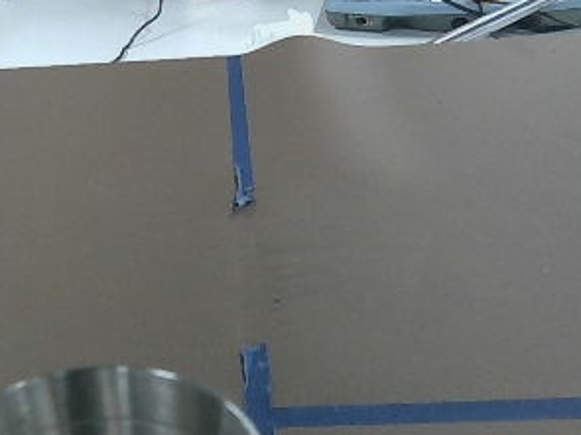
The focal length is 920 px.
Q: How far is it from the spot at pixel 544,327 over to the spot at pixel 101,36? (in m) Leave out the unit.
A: 0.848
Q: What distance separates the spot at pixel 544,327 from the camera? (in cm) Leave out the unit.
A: 35.5
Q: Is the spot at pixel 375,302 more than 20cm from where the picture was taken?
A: Yes
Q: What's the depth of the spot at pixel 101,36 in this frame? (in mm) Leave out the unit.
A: 1095
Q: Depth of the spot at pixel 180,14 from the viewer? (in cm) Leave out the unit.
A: 116.6
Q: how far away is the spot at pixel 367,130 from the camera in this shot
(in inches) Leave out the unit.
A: 20.8
